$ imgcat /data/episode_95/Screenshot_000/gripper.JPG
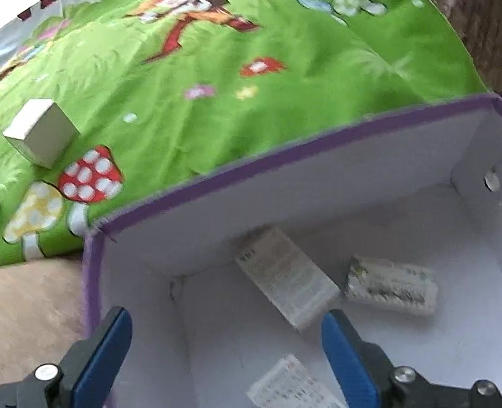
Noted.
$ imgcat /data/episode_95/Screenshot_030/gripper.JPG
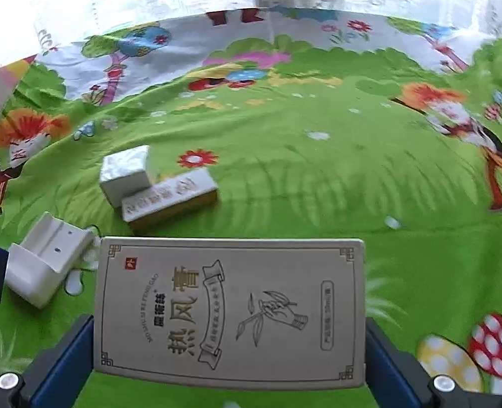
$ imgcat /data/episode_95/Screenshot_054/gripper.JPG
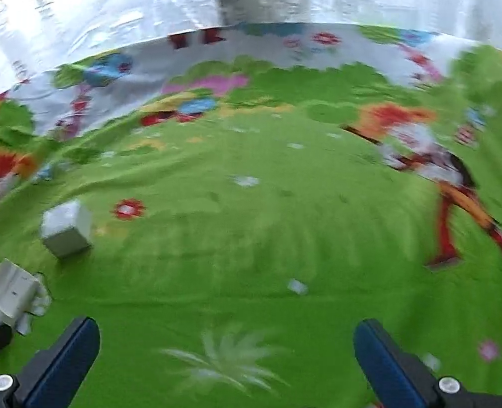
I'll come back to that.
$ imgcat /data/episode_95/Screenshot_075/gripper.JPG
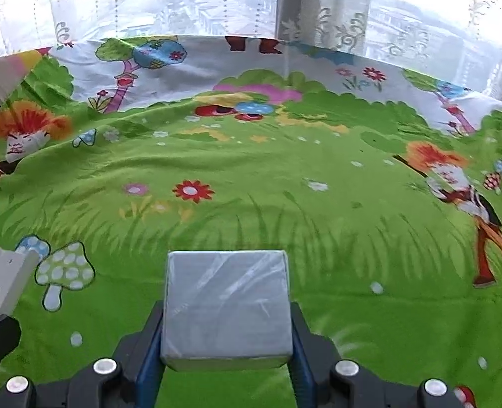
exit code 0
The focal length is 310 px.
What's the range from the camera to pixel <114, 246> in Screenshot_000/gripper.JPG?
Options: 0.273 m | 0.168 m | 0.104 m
0.168 m

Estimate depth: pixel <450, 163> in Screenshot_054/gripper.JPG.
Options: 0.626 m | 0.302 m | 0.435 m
0.302 m

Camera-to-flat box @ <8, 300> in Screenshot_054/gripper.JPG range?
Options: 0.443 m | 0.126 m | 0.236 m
0.236 m

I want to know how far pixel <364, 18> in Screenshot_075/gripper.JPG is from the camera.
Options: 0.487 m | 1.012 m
0.487 m

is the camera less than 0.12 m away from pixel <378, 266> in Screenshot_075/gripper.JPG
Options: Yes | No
No

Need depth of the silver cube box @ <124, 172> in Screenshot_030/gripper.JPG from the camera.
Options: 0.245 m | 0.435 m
0.245 m

